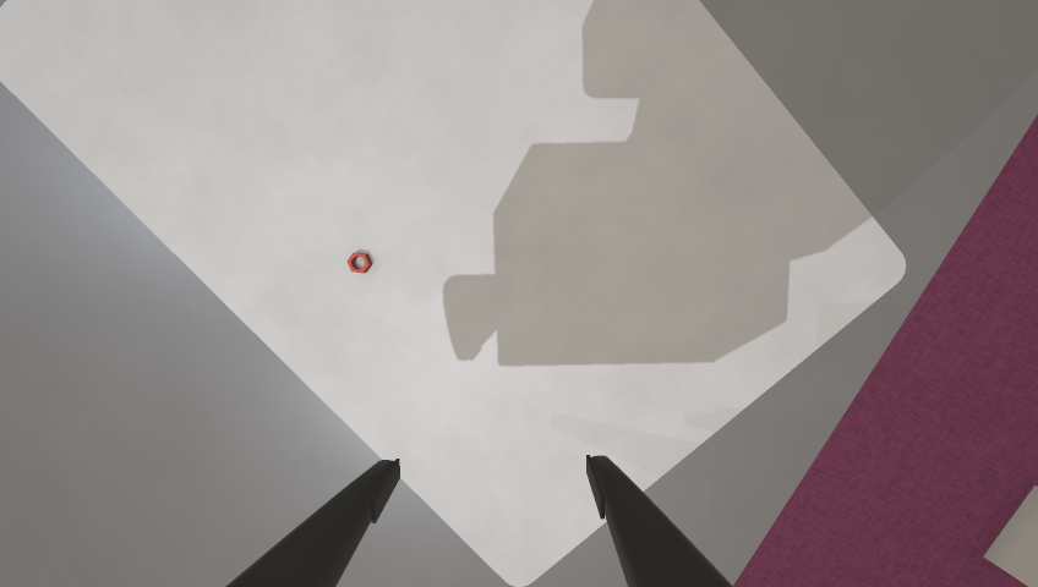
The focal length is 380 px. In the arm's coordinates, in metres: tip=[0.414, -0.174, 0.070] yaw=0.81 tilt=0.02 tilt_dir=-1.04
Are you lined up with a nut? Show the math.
Nut: at (354, 265)
Spot straight below the gripper: (504, 383)
Offset right in the image ≈ -0.073 m
Offset up in the image ≈ 0.064 m
Image right, in the arm's axes = (cos(yaw), sin(yaw)) = (cos(0.81), sin(0.81)) = (0.689, 0.724)
Image up, in the arm's axes = (-sin(yaw), cos(yaw)) = (-0.724, 0.689)
Move = offset right × image right + offset up × image up = -0.073 × (0.689, 0.724) + 0.064 × (-0.724, 0.689) = (-0.097, -0.009) m
Goal = tip + move = (0.414, -0.174) + (-0.097, -0.009) = (0.317, -0.183) m
Length of the move = √((-0.097)² + (-0.009)²) = 0.097 m
Lined up (within 0.02 m)? 0.097 ≥ 0.02, so no
